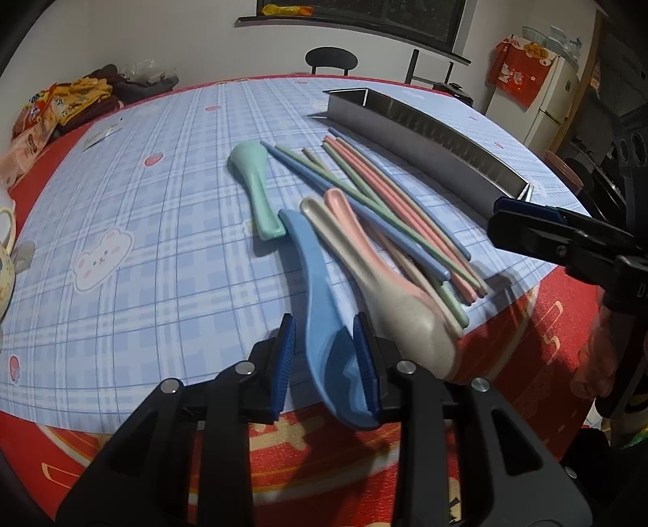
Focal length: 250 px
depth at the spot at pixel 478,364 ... 13 centimetres
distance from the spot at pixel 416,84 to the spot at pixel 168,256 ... 180 centimetres
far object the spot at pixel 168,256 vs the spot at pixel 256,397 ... the spot at pixel 168,256
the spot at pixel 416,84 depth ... 129 centimetres
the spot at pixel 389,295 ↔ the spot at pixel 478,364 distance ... 8 centimetres
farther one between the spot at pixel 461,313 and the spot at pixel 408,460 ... the spot at pixel 461,313
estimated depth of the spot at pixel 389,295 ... 13 centimetres
